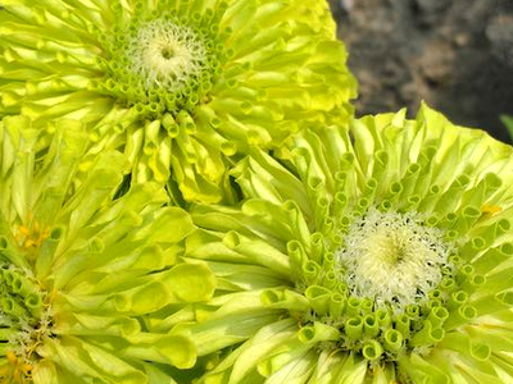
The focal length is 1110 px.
Along the camera's viewing axis, the green zinnia flower seen at <163, 46> is 10.4 in out.
The flower center disc seen at <393, 259> is at a depth of 9.1 in.
Measured from the camera, the surface at <173, 73> is 10.3 in away.
The distance between the lens and the surface at <363, 187> is 9.6 in.
Seen from the camera, the surface at <100, 95> lies at a depth of 10.4 in.
